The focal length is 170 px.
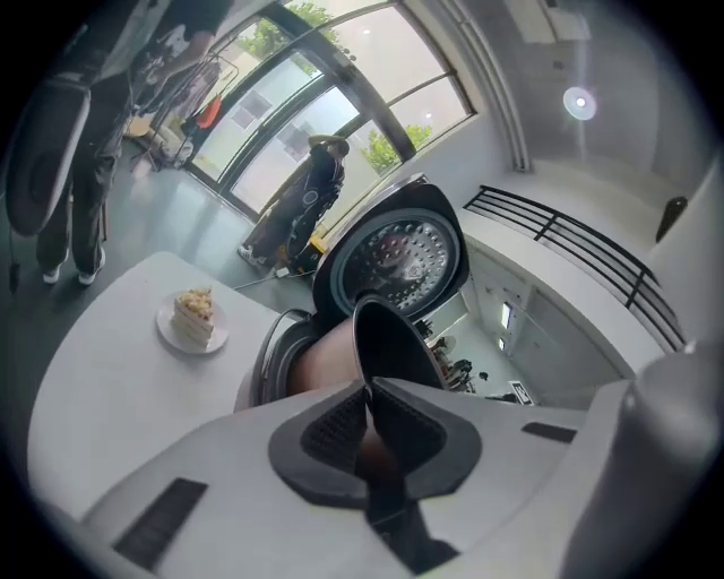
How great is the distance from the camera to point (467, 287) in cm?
461.4

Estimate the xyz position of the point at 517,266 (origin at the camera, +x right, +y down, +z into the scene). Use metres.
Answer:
(1.921, -0.346, 1.729)

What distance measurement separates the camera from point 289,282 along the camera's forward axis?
210.1cm

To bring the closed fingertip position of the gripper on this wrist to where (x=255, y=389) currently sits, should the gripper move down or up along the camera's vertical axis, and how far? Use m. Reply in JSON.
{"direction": "down", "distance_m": 0.044}

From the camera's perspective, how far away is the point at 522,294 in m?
2.37

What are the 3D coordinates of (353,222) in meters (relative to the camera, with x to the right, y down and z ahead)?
(-0.015, -0.087, 0.197)

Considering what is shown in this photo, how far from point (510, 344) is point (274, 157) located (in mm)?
7432

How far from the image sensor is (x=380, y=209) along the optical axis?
189mm

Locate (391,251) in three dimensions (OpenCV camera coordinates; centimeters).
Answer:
(3.9, -6.3, 25.0)

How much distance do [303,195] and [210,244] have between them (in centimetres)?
109.2

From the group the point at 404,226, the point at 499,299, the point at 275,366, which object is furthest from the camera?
the point at 499,299

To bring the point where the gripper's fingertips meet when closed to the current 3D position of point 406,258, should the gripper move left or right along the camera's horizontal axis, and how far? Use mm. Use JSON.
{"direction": "right", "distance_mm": 57}

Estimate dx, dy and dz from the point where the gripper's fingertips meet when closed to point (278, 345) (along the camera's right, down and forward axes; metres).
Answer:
(-0.116, 0.011, 0.084)

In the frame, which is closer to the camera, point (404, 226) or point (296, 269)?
point (404, 226)

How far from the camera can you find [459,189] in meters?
2.67

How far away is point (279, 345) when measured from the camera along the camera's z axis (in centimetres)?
19.4

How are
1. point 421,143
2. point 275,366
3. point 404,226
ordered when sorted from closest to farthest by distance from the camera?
point 275,366, point 404,226, point 421,143

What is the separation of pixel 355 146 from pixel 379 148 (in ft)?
1.28

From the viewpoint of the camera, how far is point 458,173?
2490 mm

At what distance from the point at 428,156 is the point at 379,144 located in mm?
811

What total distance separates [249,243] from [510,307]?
4.11 m

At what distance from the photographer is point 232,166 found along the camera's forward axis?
1723 millimetres

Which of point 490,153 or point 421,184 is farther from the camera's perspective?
point 490,153

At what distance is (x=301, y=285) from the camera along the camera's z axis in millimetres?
2301

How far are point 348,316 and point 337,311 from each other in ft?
0.08

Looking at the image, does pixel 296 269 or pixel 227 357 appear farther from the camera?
pixel 296 269

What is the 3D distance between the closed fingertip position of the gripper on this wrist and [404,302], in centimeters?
23.8
